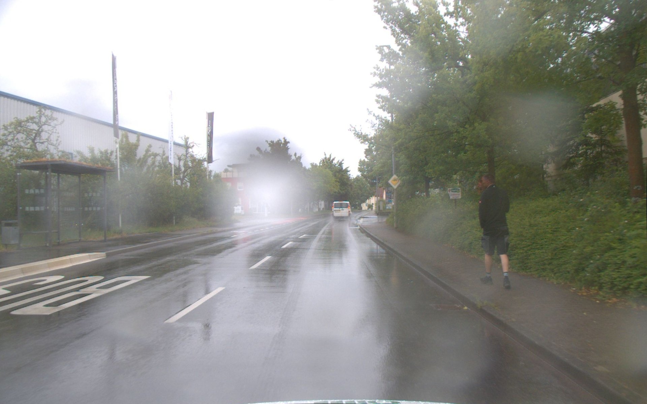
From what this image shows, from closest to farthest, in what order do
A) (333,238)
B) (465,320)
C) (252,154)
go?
(465,320) → (333,238) → (252,154)

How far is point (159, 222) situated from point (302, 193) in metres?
46.2

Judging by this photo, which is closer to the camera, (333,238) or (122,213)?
(122,213)

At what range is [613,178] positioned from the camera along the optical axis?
13.6m

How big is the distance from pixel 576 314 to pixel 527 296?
1.27m

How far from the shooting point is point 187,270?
32.0m

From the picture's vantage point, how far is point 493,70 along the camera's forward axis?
44.4ft

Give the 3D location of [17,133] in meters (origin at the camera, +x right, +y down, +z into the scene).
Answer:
(-13.72, -2.75, 23.94)

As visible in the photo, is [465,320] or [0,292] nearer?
[465,320]

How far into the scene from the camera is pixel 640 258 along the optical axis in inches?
286

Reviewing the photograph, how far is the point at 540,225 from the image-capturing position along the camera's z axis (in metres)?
11.6

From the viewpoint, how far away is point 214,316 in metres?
7.38

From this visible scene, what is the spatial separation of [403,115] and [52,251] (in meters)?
12.0

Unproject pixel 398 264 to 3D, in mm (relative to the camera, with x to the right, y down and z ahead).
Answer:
(3963, 3543, 30983)

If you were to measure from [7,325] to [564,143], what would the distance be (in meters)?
19.4

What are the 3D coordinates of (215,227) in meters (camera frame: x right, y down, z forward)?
(-6.97, 1.67, 33.60)

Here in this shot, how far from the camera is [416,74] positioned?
17841 mm

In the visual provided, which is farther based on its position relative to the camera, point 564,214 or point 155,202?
point 155,202

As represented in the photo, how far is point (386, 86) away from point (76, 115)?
59.5 ft

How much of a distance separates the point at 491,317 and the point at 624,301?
6.13 ft

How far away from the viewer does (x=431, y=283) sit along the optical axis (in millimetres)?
11150

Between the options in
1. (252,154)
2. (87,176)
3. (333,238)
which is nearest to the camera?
(87,176)

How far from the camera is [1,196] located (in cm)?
1748
